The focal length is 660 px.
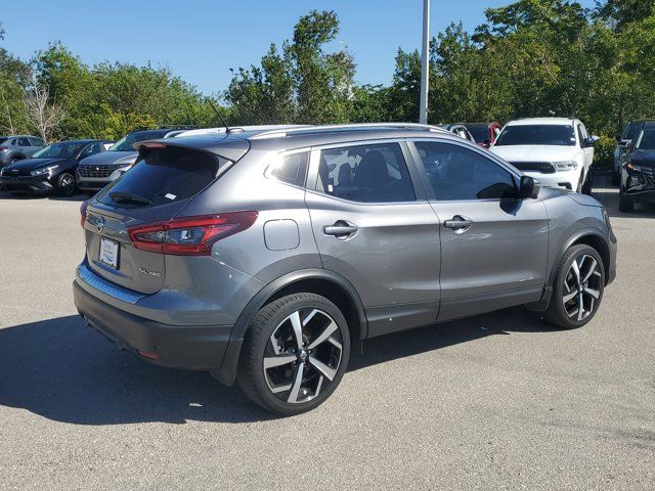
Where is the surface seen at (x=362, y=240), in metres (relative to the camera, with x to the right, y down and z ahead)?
(0.22, -0.03, 4.09)

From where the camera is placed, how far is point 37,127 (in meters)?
39.1

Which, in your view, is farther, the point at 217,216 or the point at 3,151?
the point at 3,151

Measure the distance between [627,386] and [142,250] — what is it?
3221 millimetres

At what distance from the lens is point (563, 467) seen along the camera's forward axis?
10.9 ft

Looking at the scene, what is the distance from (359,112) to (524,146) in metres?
15.1

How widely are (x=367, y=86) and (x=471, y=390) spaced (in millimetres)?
27618

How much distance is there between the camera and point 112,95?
38656mm

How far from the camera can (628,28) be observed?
23734 mm

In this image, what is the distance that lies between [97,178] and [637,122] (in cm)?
1439

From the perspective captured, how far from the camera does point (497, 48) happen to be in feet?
98.6

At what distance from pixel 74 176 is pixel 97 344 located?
44.5ft

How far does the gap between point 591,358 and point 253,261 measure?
9.08 feet

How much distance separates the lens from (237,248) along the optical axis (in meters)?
3.63

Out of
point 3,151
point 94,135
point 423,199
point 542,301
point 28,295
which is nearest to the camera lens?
point 423,199

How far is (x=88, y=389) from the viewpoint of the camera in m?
4.38

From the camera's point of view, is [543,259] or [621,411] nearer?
[621,411]

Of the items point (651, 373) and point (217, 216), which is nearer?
point (217, 216)

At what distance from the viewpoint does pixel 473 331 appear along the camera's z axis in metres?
5.57

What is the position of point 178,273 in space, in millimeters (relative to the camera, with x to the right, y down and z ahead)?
(-812, 153, 3604)

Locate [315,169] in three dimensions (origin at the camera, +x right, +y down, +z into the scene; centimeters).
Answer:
(-7, -47, 407)

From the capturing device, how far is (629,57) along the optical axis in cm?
2150

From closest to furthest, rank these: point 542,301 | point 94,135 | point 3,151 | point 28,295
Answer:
1. point 542,301
2. point 28,295
3. point 3,151
4. point 94,135
